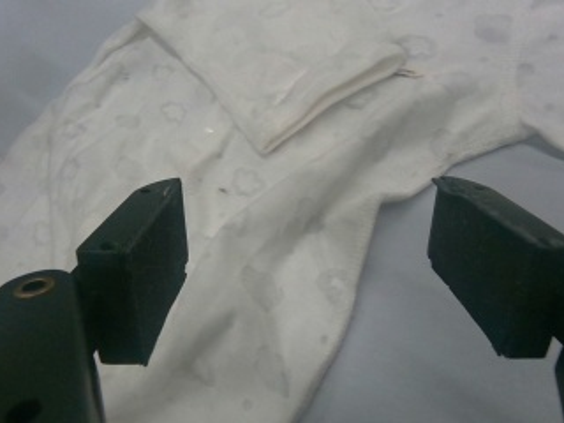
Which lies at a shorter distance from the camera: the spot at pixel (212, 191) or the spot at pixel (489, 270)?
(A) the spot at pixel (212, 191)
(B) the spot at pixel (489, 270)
(B)
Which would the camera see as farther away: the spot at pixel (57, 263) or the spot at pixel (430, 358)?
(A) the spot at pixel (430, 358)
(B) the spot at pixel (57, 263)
(B)
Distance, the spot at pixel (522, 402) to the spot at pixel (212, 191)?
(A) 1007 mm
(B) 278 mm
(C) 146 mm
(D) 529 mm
(C)
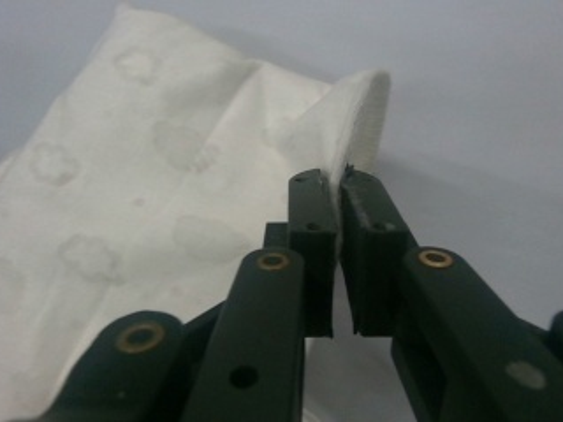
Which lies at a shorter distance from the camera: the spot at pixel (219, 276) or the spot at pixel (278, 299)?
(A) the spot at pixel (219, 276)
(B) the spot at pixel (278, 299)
(B)
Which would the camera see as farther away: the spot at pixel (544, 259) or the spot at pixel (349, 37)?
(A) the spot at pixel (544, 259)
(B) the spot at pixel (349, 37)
(B)
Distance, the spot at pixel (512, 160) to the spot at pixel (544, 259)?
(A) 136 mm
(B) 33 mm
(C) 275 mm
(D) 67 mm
(B)
